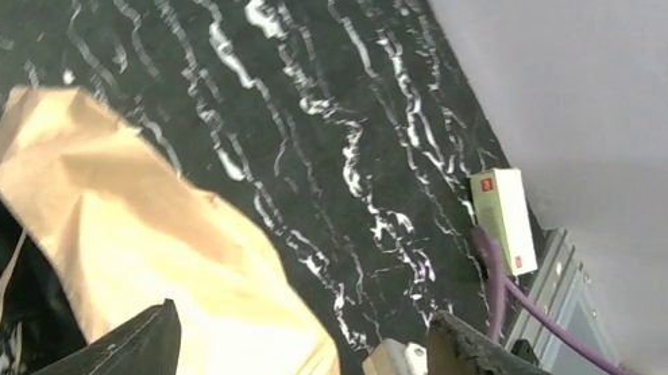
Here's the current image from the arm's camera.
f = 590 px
<question>left or right of the gripper, the umbrella near (149, 238)? Reply in plain English.</question>
<answer>The answer is left.</answer>
<question>If the hand keeps moving straight where it points, how far until the fingertips are level with the umbrella near (149, 238)? Reply in plain English.</question>
<answer>Something like 8.8 centimetres.</answer>
